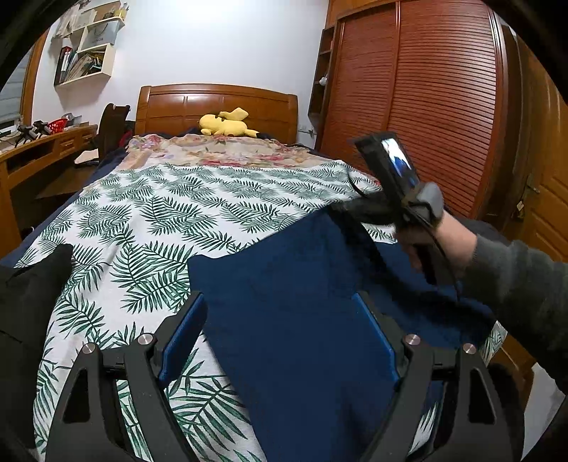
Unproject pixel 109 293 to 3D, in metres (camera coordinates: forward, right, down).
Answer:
(0.237, -0.240, 0.076)

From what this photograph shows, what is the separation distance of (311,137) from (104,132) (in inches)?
70.94

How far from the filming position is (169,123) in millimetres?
1391

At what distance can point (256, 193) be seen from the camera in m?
0.658

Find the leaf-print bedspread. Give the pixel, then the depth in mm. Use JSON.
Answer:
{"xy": [149, 227], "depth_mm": 396}

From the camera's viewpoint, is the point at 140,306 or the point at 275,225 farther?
the point at 275,225

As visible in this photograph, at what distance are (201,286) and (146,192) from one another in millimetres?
426

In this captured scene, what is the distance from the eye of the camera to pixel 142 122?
130.1 centimetres

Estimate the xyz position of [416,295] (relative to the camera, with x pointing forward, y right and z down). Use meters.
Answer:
(0.298, 0.224, 0.091)

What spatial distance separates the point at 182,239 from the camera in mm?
387

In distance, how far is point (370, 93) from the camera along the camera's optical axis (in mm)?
1083

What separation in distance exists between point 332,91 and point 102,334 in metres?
1.932

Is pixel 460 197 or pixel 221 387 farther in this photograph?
pixel 460 197

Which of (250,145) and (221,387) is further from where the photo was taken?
(250,145)

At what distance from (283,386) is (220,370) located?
6.4cm

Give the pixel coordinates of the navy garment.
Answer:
(295, 302)

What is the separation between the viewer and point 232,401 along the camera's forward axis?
0.153m

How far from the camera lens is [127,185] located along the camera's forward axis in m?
0.599

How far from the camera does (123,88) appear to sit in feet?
3.733
